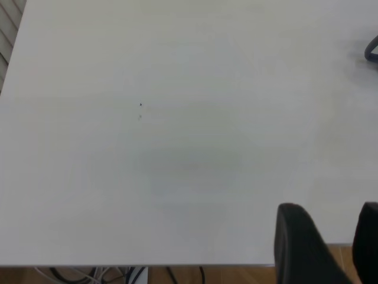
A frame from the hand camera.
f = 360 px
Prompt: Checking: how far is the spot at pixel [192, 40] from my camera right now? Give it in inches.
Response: 23.8 in

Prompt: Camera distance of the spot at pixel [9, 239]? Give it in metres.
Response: 0.457 m

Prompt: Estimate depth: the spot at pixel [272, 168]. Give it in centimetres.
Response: 49.7 cm

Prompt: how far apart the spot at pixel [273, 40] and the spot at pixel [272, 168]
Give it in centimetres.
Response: 23.2 cm

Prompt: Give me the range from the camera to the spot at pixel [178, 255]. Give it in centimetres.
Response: 44.7 cm

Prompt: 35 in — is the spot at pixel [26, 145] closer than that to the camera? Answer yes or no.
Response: yes

